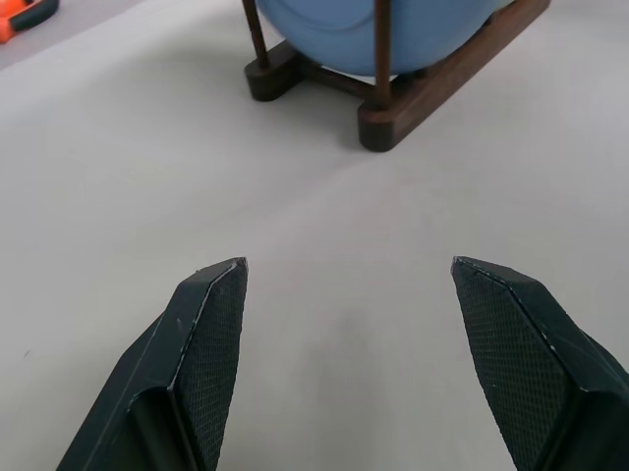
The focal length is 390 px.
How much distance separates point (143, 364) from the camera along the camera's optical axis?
6.2cm

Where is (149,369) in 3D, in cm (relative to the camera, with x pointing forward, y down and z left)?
(6.0, 2.1, 2.6)

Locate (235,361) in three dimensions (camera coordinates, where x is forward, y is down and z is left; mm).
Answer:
(89, 29, 18)

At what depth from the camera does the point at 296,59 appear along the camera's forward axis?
24.5 centimetres

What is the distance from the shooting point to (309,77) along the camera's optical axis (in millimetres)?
248

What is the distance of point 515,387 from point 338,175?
14.2 centimetres

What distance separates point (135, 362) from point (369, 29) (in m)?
0.175

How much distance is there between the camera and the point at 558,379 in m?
0.060

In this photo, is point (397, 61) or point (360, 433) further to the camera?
point (397, 61)

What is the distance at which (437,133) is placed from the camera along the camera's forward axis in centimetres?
20.8

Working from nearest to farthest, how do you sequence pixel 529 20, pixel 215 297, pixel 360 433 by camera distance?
pixel 215 297 → pixel 360 433 → pixel 529 20

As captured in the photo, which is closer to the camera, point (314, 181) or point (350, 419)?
point (350, 419)

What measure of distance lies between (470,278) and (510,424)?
3.4cm

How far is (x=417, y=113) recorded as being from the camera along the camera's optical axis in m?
0.209

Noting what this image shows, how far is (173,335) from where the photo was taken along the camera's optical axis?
0.215 ft

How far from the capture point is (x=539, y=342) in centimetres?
6.5

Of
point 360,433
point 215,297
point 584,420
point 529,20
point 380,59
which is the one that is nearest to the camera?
point 584,420

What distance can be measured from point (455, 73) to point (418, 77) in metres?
0.026

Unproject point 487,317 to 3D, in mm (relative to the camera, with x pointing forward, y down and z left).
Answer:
(85, 18, -38)

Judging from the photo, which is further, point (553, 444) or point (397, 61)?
point (397, 61)

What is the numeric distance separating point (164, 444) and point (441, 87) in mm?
216

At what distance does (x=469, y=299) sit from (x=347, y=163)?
0.400 ft

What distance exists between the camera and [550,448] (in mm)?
63
